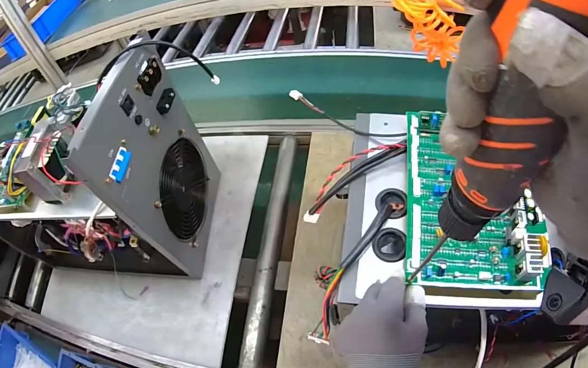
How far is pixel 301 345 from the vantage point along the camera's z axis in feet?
1.935

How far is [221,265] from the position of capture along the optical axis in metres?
0.711

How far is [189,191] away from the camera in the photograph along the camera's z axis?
0.673 metres

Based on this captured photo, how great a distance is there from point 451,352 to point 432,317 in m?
0.077

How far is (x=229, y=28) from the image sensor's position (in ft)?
5.991

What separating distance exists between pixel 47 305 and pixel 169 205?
0.571 meters

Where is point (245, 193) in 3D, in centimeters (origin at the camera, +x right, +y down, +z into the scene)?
(-11.6, 2.3, 82.0)

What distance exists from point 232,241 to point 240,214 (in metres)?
0.070

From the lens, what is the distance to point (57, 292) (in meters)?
0.740

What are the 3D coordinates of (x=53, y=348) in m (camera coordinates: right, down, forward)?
(-0.607, 0.384, 0.619)

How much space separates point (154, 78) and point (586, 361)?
0.993 metres

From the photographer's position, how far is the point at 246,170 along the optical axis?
2.799 ft

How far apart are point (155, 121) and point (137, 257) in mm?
375

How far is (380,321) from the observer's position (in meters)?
0.278

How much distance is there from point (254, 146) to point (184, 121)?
27.4 centimetres

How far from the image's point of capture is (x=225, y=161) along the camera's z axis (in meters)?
0.870

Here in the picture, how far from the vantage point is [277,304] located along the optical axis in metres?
0.703

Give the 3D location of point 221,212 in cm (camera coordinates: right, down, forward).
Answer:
(-17.0, 6.4, 78.7)
